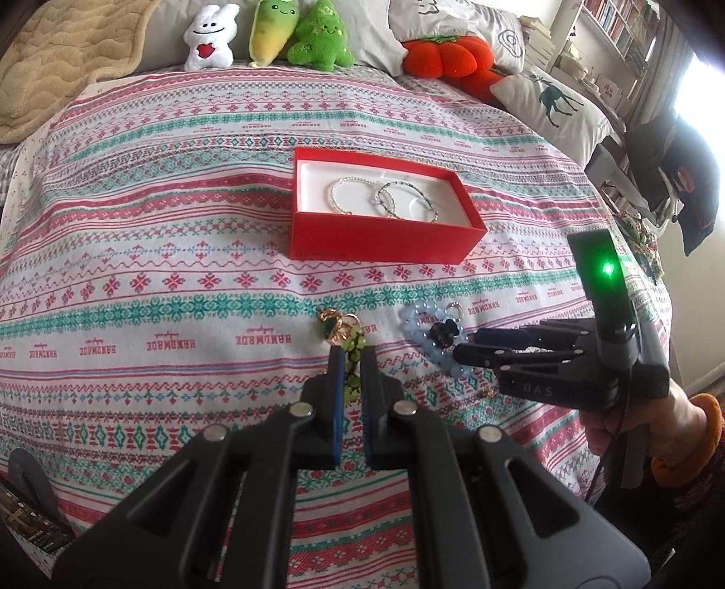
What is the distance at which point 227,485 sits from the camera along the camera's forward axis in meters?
0.053

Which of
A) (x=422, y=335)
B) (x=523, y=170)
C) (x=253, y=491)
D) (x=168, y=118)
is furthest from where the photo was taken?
(x=523, y=170)

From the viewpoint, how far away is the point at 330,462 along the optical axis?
0.063 metres

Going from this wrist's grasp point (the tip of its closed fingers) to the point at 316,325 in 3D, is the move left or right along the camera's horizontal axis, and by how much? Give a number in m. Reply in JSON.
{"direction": "left", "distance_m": 0.026}

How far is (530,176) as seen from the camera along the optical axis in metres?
0.447

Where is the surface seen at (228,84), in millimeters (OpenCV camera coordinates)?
(-197, -324, 330)

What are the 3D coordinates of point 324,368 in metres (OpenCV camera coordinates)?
(-0.018, 0.059, 0.191)

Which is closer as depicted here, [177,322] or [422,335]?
[177,322]

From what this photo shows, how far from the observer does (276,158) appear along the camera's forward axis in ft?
0.939

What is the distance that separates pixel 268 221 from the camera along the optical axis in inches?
9.87

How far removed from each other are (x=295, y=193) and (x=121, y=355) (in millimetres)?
186

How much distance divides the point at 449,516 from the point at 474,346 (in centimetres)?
18.5

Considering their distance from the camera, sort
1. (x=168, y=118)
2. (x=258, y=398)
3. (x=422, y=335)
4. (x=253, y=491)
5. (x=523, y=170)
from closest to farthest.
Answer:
(x=253, y=491), (x=258, y=398), (x=422, y=335), (x=168, y=118), (x=523, y=170)

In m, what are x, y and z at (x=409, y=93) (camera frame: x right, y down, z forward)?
(0.118, -0.386, 0.453)

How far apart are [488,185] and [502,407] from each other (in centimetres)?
33.0

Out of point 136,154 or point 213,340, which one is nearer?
point 213,340

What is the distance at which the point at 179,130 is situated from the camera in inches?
11.56

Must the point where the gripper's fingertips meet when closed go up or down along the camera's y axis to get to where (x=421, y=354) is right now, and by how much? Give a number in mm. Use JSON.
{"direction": "down", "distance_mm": 21}

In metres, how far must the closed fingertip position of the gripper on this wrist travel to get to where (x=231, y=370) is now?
0.094

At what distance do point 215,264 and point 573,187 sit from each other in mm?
672

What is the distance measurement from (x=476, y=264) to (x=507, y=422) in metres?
0.172

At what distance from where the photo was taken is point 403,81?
0.676m

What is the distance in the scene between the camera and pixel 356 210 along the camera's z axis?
0.786 feet

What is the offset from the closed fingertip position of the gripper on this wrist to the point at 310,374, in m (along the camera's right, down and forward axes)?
(-0.028, 0.026, 0.055)

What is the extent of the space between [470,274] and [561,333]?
0.120 meters

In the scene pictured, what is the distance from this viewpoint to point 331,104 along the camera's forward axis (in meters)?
0.373

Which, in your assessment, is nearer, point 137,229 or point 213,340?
point 213,340
